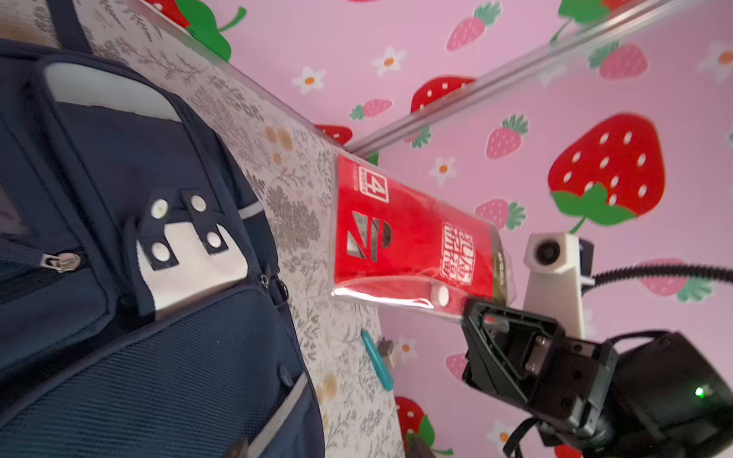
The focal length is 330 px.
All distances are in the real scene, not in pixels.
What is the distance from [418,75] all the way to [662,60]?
402mm

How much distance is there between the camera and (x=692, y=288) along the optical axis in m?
0.583

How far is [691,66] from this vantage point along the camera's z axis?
634 mm

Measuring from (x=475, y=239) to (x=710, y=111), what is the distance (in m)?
0.613

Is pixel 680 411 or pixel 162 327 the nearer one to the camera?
pixel 162 327

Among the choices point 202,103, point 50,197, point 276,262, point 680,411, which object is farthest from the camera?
point 202,103

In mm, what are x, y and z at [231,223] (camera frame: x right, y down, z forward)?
(-137, -4, 317)

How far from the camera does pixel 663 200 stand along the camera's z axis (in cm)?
61.8

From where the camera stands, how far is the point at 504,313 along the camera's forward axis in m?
0.245

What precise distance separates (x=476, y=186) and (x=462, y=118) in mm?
149

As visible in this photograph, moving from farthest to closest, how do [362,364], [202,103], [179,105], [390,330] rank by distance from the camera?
[390,330] > [362,364] > [202,103] > [179,105]

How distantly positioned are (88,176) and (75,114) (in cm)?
4.4

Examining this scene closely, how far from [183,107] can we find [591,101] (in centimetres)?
70.7

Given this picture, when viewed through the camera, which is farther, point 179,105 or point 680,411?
point 179,105

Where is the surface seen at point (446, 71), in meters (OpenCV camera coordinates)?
(0.151, -0.284, 0.700)

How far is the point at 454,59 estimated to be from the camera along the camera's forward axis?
26.55 inches

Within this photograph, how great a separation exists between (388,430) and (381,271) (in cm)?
57.3

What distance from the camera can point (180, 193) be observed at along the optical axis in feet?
0.883

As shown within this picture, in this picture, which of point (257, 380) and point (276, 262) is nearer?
point (257, 380)

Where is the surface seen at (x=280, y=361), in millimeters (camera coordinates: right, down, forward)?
(-83, 119, 292)

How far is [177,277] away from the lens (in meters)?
0.232

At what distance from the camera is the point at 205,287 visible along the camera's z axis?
0.252 metres

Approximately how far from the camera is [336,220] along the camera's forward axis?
7.17 inches
